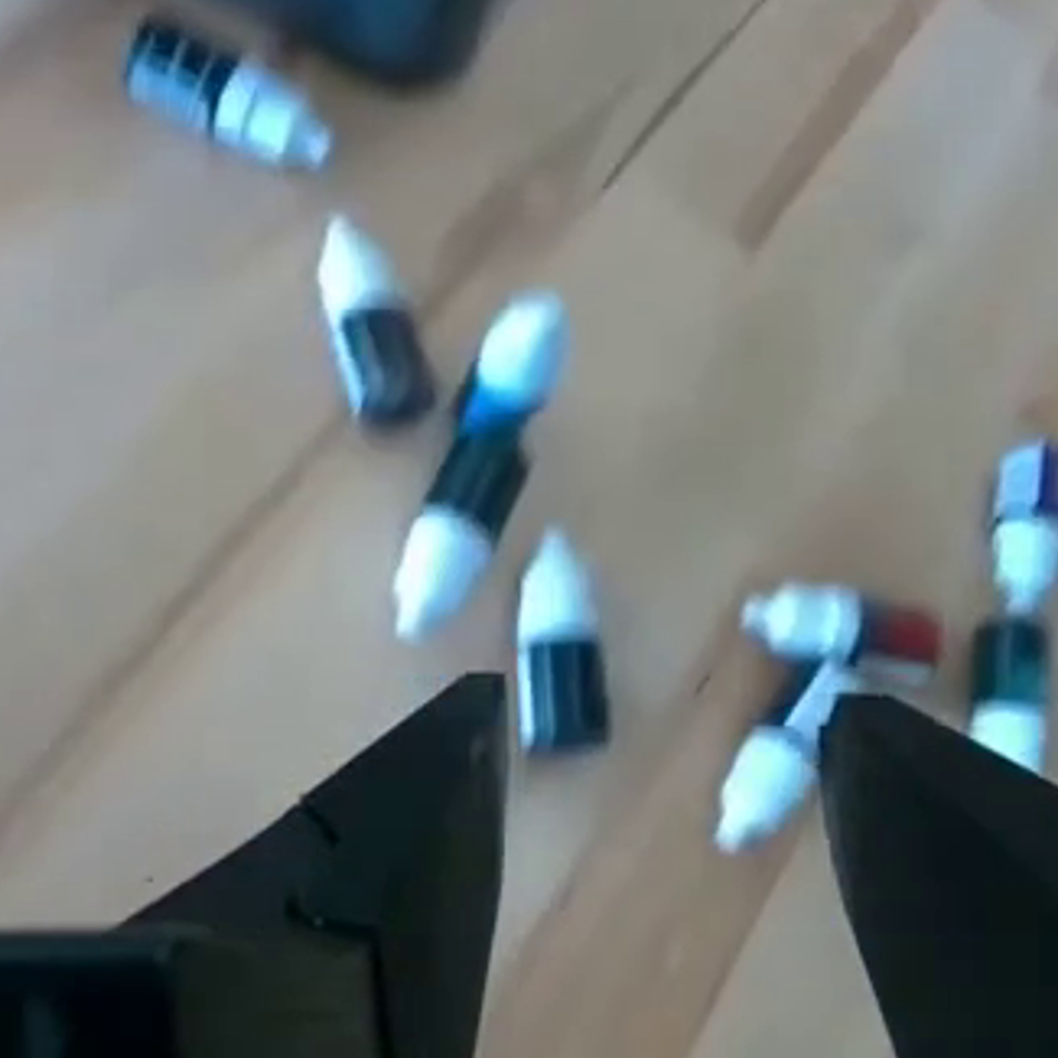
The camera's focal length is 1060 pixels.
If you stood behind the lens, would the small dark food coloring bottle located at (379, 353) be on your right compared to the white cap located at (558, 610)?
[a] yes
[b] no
[b] no
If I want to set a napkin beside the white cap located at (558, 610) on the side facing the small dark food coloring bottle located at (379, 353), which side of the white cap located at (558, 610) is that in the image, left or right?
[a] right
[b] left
[b] left
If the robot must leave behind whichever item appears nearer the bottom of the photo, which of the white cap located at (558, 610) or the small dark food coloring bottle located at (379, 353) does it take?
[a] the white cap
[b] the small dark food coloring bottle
[b] the small dark food coloring bottle
